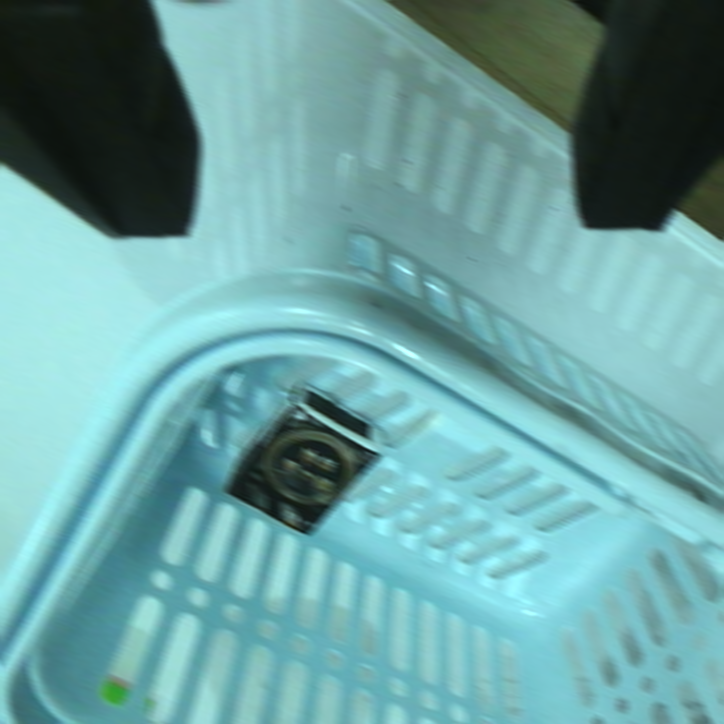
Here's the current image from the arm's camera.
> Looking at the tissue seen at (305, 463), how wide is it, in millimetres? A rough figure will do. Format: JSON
{"answer_mm": 74}
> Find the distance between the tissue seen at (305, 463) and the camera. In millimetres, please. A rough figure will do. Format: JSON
{"answer_mm": 392}
